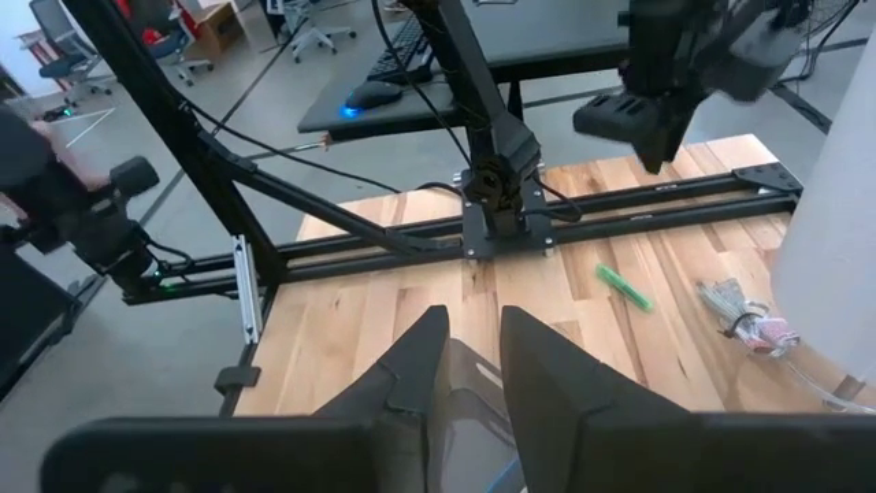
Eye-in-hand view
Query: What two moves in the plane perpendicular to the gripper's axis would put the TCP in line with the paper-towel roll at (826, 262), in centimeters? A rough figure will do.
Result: 22 right; 4 down
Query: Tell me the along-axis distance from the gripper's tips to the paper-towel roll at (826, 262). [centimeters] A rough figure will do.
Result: 14
